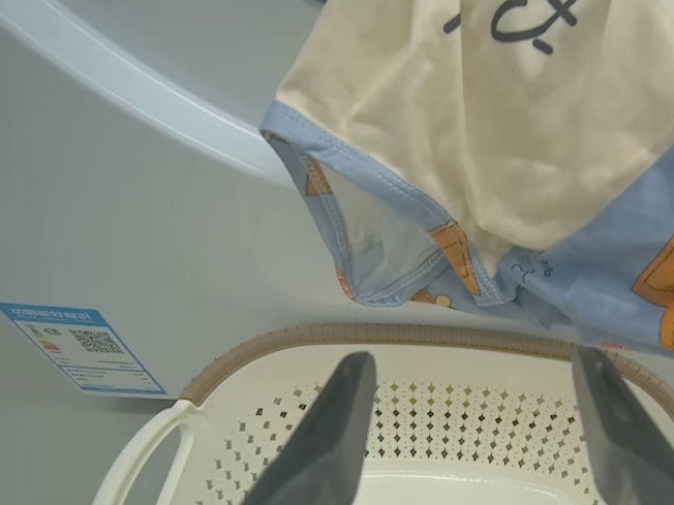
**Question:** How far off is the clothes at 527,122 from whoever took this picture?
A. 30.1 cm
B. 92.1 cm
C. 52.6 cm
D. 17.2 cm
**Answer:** D

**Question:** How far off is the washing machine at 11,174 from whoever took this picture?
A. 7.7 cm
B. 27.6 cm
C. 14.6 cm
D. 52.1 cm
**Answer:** B

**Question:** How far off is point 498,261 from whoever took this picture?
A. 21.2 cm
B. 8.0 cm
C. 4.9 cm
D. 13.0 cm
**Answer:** A

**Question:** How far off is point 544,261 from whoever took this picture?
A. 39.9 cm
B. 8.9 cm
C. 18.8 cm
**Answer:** C

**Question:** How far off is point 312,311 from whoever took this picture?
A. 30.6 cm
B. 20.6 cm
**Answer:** A

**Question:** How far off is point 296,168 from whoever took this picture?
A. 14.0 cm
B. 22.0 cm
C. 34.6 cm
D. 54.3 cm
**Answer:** B

